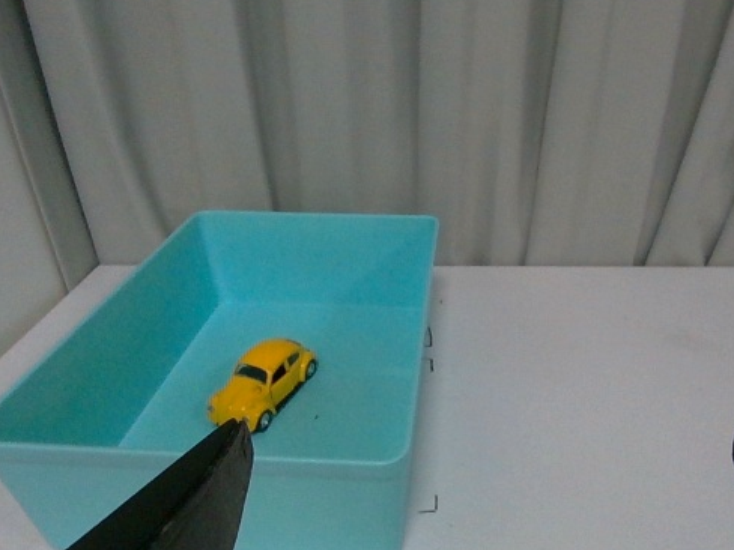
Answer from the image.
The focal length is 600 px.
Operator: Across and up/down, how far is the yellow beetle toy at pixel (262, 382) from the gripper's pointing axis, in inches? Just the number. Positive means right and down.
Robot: -5.1, 7.9
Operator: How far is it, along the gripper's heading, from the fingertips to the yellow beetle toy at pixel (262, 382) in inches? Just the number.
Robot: 10.6
